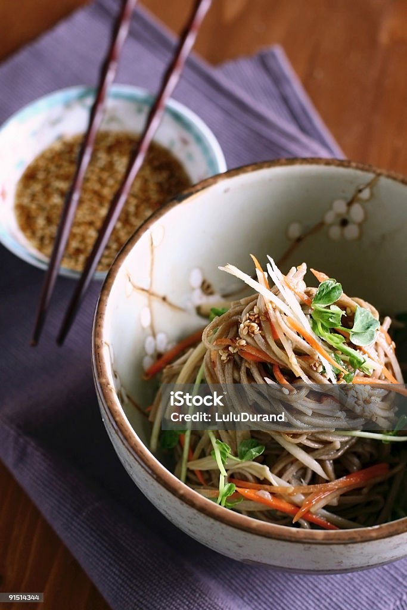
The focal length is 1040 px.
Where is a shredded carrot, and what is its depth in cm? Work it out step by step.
Location: (312, 488)
Opposite edges: (229, 482), (387, 471)
Apparent span = √((387 − 229)² + (482 − 471)²) = 158 px
Real span ≈ 6.7 cm
Depth = focal length × real span / apparent span = 1040 × 6.7 / 158 = 44.1 cm
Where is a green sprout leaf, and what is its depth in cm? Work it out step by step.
Location: (363, 327)
Opposite edges: (362, 345), (365, 309)
Apparent span = √((365 − 362)² + (345 − 309)²) = 36 px
Real span ≈ 1.5 cm
Depth = focal length × real span / apparent span = 1040 × 1.5 / 36 = 43.3 cm
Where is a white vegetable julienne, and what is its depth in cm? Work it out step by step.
Location: (297, 309)
Opposite edges: (267, 255), (335, 382)
Apparent span = √((335 − 267)² + (382 − 255)²) = 144 px
Real span ≈ 5.9 cm
Depth = focal length × real span / apparent span = 1040 × 5.9 / 144 = 42.6 cm
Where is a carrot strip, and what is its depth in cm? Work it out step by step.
Location: (285, 507)
Opposite edges: (236, 488), (337, 529)
Apparent span = √((337 − 236)² + (529 − 488)²) = 109 px
Real span ≈ 4.6 cm
Depth = focal length × real span / apparent span = 1040 × 4.6 / 109 = 43.9 cm
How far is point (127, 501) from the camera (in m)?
0.506
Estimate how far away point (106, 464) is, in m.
0.518
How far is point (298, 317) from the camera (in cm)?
42.1
